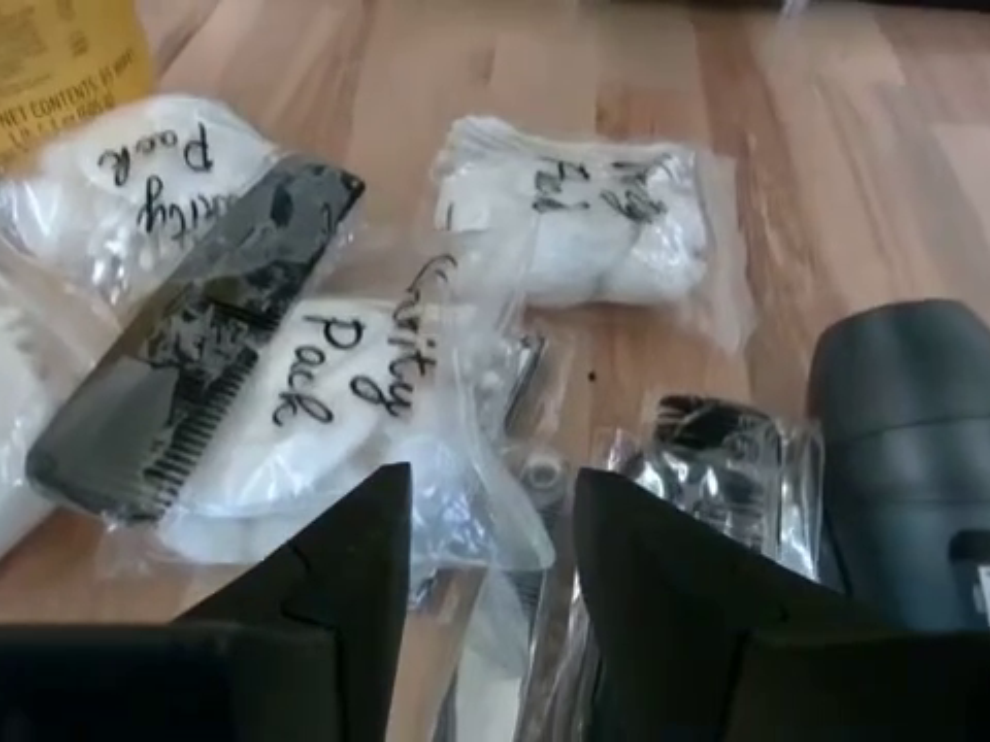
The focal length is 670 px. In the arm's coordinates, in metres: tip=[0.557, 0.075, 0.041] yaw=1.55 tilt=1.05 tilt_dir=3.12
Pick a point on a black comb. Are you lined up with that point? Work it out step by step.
Black comb: pixel (120, 446)
Where the gripper would land, going straight down: (475, 590)
Error right in the image ≈ -0.070 m
Error up in the image ≈ 0.017 m
Image right, in the arm's axes = (cos(yaw), sin(yaw)) = (cos(1.55), sin(1.55)) = (0.021, 1.000)
Image up, in the arm's axes = (-sin(yaw), cos(yaw)) = (-1.000, 0.021)
Move = error right × image right + error up × image up = -0.070 × (0.021, 1.000) + 0.017 × (-1.000, 0.021) = (-0.018, -0.070) m
Goal = tip + move = (0.557, 0.075) + (-0.018, -0.070) = (0.539, 0.005) m
Length of the move = √((-0.018)² + (-0.070)²) = 0.072 m
Lined up (within 0.02 m)? 0.072 ≥ 0.02, so no
